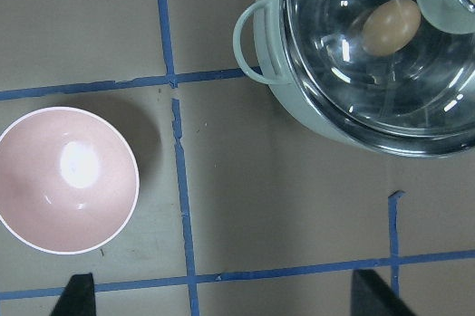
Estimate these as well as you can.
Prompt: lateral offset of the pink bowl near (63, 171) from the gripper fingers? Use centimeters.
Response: About 15.4 cm to the left, I think.

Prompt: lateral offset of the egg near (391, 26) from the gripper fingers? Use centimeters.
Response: About 17.2 cm to the right, I think.

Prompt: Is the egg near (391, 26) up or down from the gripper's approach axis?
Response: It's up.

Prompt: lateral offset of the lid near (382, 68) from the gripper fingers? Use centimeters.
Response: About 17.8 cm to the right, I think.

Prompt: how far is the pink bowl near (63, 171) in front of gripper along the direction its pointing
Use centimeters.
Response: About 30.8 cm, forward only.

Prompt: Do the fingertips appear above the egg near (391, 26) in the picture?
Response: No.

